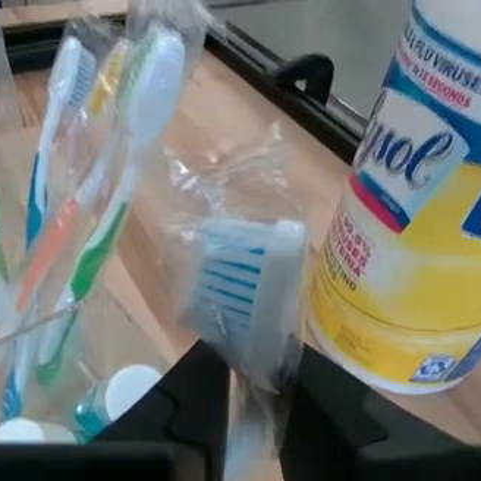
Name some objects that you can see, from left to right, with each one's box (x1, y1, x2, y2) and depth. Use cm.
1. blue and white toothbrush: [26, 35, 95, 249], 21.1 cm
2. green and white toothbrush: [37, 25, 186, 384], 13.5 cm
3. blue and white toothbrush: [180, 219, 308, 390], 8.3 cm
4. black metal bracket: [267, 54, 334, 106], 49.2 cm

